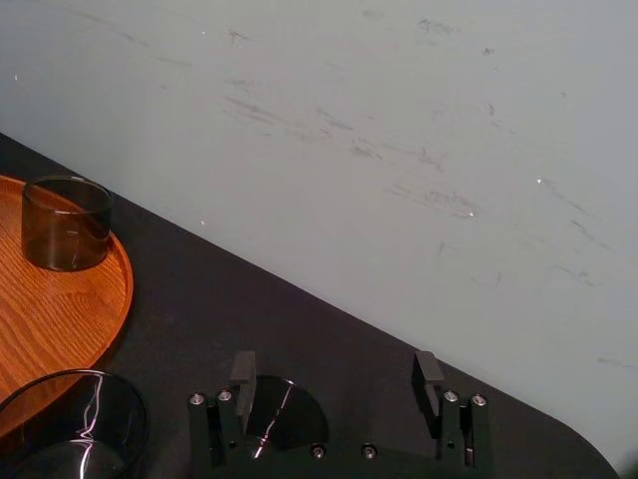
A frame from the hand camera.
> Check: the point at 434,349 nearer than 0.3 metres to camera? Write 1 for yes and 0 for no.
0
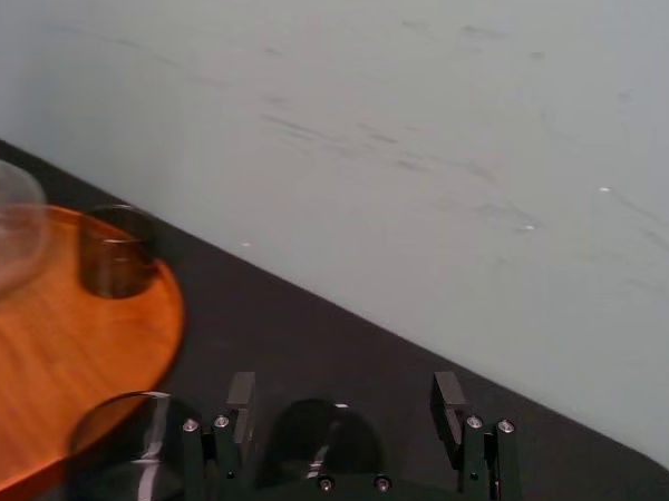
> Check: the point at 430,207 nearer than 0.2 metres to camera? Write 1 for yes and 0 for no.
0
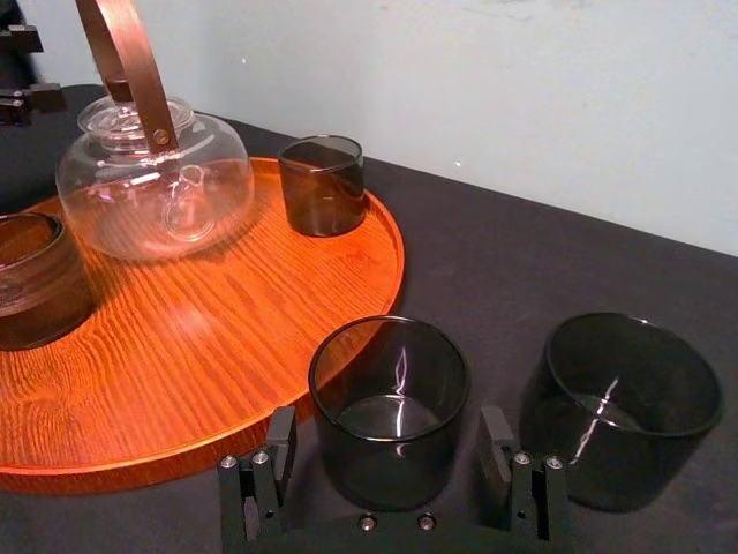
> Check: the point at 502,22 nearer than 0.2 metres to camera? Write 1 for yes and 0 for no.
0
